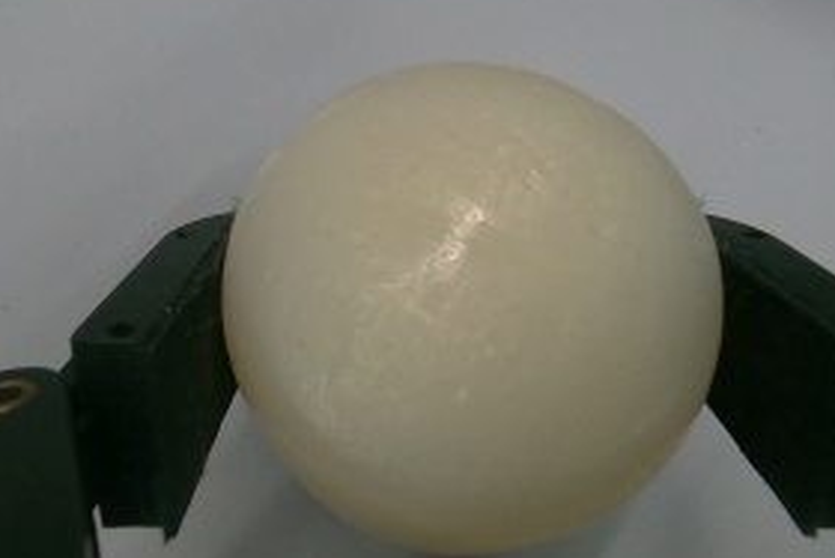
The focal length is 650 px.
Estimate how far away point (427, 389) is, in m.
0.068
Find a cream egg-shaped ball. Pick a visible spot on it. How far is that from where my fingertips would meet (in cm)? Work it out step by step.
Where the fingertips would meet: at (446, 261), depth ≈ 11.4 cm
Cream egg-shaped ball: at (472, 267), depth ≈ 7.1 cm
Forward = object depth - fingertip depth = 7.1 - 11.4 = -4.3 cm
Right of the fingertips ≈ -0.1 cm
Down from the fingertips ≈ -0.2 cm
Straight-line distance = √(forward² + right² + down²) = √((-4.3)² + (-0.1)² + (-0.2)²) = 4.3 cm
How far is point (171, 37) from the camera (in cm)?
16.4
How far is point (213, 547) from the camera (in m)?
0.114
